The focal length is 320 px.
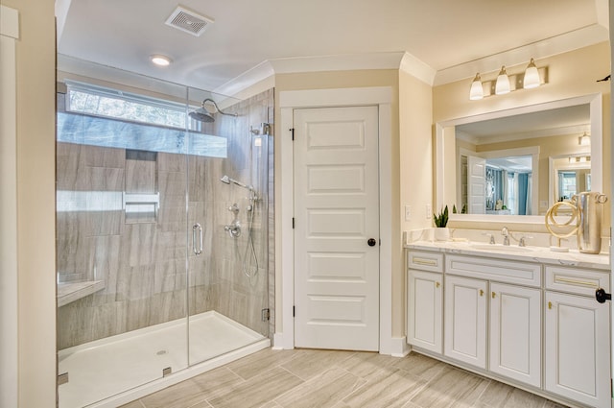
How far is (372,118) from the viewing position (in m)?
2.74

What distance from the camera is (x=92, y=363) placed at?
2.56 metres

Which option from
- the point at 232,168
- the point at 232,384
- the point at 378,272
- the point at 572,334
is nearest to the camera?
the point at 572,334

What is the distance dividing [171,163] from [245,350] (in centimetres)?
187

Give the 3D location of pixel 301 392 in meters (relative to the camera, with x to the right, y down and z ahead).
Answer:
(-0.04, 1.29, 2.21)

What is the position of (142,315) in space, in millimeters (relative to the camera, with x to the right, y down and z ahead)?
(-1580, 1069, 3098)

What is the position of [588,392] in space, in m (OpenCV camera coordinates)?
(1.65, 1.10, 1.89)

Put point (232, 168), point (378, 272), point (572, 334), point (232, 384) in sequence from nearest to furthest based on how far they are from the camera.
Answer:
1. point (572, 334)
2. point (232, 384)
3. point (378, 272)
4. point (232, 168)

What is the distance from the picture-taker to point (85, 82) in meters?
2.56

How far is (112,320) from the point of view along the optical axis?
2936 millimetres

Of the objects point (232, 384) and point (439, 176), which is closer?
point (232, 384)

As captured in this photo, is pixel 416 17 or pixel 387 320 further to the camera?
pixel 387 320

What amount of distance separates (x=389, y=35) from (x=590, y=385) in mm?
2568

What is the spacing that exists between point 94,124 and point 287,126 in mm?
1598

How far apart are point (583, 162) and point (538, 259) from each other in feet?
2.92

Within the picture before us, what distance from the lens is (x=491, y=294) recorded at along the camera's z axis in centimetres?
228

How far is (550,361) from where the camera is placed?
2.04 metres

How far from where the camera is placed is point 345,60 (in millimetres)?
2695

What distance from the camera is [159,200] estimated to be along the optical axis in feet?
10.3

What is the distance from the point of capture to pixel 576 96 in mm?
2367

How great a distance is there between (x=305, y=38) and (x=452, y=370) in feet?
9.03

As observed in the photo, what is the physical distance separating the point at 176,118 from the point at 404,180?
2168 millimetres

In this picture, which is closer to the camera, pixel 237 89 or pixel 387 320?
pixel 387 320
